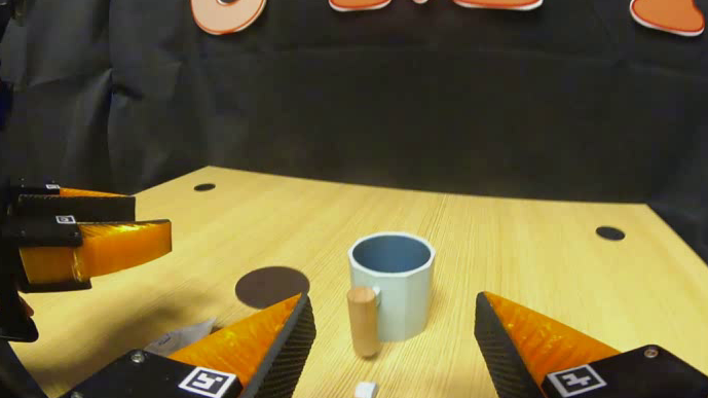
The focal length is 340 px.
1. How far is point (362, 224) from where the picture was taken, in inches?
~21.3 inches.
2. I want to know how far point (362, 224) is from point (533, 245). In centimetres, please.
~26.7 centimetres.
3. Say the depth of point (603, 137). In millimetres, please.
~457 millimetres.
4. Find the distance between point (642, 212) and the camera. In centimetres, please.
~46.1 centimetres.
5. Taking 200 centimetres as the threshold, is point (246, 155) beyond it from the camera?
No.
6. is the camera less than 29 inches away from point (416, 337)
Yes.
